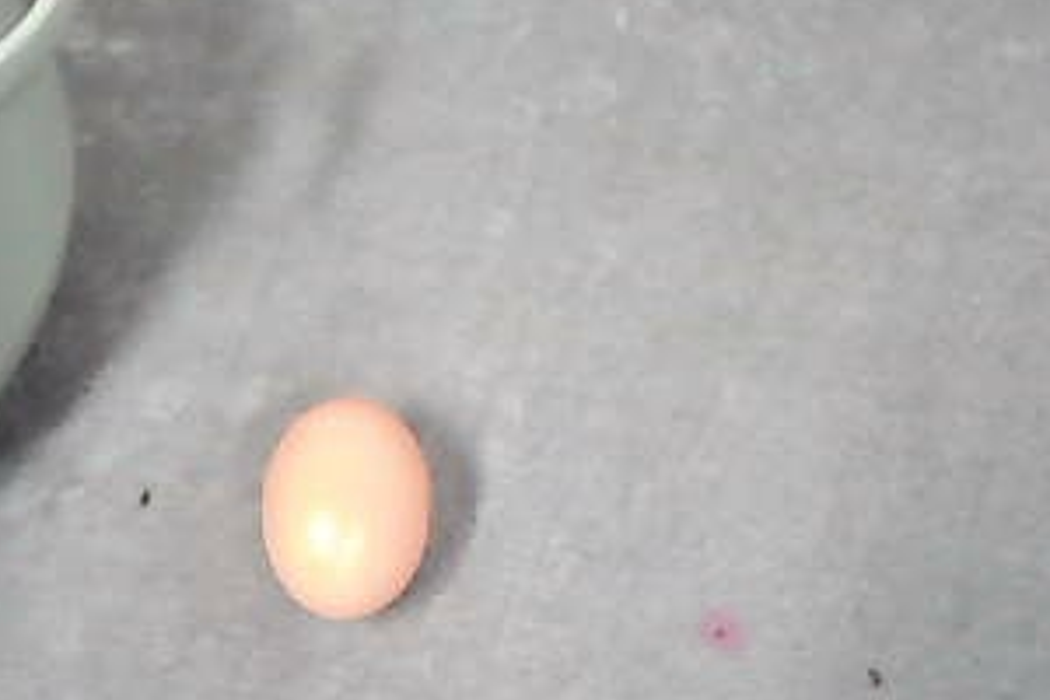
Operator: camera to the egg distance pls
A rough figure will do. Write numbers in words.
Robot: three hundred eighty-five millimetres
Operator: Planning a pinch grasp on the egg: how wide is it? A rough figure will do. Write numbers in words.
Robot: forty-two millimetres
